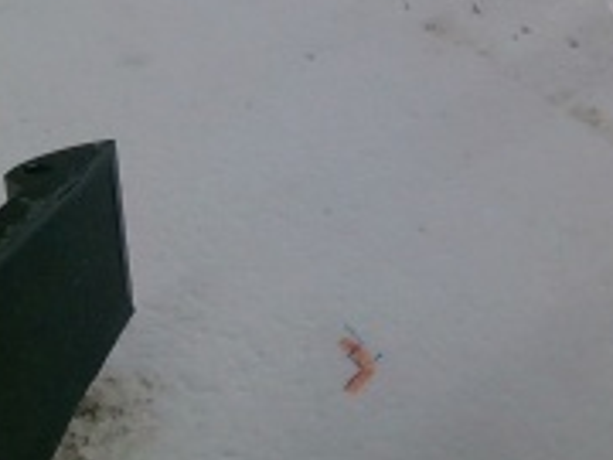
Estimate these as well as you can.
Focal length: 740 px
Q1. Work out how far the surface at (x=597, y=304) is from the camera's viewpoint. In cm, please.
A1. 14.3

Q2. How do the surface at (x=246, y=202) and the surface at (x=403, y=390) compare, which is closer to the camera?
A2. surface at (x=403, y=390)

Q3. Can you tell me which is farther away, the small orange fleck at (x=362, y=366) or the surface at (x=539, y=59)?
A3. surface at (x=539, y=59)

